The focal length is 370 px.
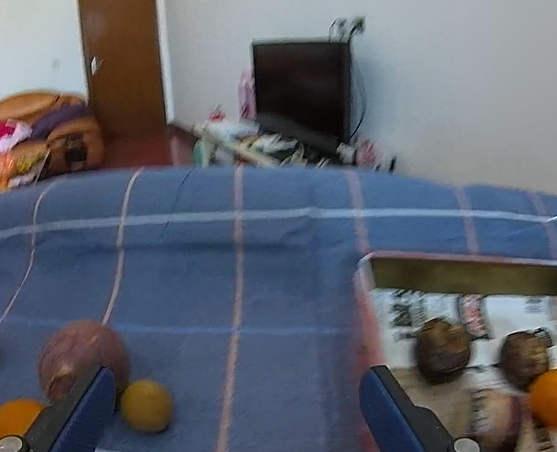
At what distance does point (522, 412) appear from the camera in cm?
12.7

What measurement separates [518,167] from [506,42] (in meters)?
0.395

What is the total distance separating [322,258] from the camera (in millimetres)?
260

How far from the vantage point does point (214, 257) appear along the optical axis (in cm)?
26.2

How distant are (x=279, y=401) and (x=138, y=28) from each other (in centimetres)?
438.5

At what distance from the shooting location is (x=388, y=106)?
1.424 meters

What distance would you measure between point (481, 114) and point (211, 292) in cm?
117.0

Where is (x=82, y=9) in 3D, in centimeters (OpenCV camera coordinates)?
(-201.0, -244.6, 314.3)

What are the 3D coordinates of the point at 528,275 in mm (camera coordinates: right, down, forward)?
(186, 30, 228)

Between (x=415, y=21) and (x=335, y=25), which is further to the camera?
(x=335, y=25)

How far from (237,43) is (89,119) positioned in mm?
1530

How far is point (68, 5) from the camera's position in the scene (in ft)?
9.973

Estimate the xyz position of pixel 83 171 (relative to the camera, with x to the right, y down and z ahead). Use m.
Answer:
(-1.627, -0.499, 2.837)

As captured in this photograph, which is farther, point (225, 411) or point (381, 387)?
point (225, 411)

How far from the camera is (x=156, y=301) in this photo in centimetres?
24.2

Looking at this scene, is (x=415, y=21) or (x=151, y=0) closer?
(x=415, y=21)

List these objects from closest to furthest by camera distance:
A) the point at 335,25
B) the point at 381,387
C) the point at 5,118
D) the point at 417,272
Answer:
the point at 381,387
the point at 417,272
the point at 335,25
the point at 5,118

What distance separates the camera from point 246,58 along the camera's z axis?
2.339m

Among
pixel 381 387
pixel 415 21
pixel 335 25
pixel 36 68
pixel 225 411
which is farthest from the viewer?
pixel 36 68

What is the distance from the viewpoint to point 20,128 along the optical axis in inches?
104.97

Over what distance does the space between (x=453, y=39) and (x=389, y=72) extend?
1.117 feet

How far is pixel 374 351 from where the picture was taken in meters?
0.158

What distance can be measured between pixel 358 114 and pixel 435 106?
1.357 ft
